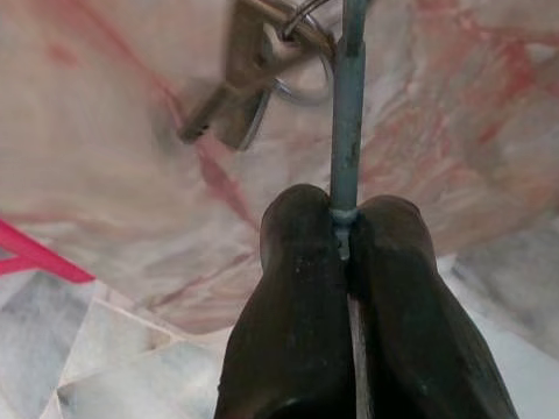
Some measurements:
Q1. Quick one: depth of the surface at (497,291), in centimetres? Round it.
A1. 82 cm

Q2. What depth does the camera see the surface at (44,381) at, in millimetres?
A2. 926 mm

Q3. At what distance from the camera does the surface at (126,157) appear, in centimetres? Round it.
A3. 28 cm

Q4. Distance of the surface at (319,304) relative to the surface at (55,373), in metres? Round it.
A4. 1.01 m

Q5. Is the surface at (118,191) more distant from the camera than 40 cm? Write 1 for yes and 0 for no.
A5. 0

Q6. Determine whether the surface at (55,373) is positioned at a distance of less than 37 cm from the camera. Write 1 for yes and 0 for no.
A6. 0

